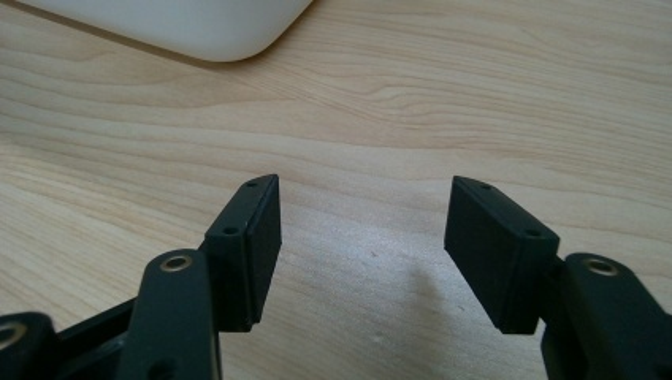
distance the spot at column 211, row 97 and the bin near column 198, row 27 3.1 centimeters
Which sits closer to the camera, the bin near column 198, row 27 or the spot at column 328, row 26, in this frame? The bin near column 198, row 27
How far away from the viewer does the spot at column 221, row 203 sit? 13.6 centimeters
is the spot at column 27, row 163 further away than 20 centimeters from cam
Write 1 for yes and 0 for no. 0
Guess how far the spot at column 211, row 97 is from the lens. 16.6 centimeters
Which is closer to the camera if you compare the spot at column 200, row 258 and the spot at column 506, row 54? The spot at column 200, row 258
What is the depth value of the spot at column 599, row 62? 17.7 centimeters
Give the 3D distance separating the spot at column 200, row 258 and the spot at column 506, row 54. 18.4 centimeters
